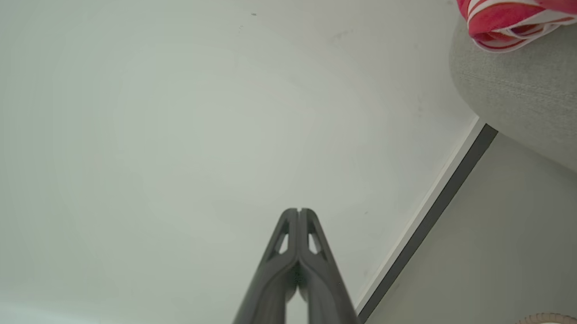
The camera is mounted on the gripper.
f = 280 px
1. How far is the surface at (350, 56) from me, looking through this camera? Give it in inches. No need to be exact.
about 23 in
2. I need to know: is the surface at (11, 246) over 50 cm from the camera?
yep
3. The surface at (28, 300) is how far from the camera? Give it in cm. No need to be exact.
about 83 cm
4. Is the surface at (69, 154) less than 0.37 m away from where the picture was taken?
nope
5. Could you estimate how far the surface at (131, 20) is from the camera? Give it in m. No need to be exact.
about 0.55 m
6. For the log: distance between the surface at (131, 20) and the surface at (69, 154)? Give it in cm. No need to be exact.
about 33 cm
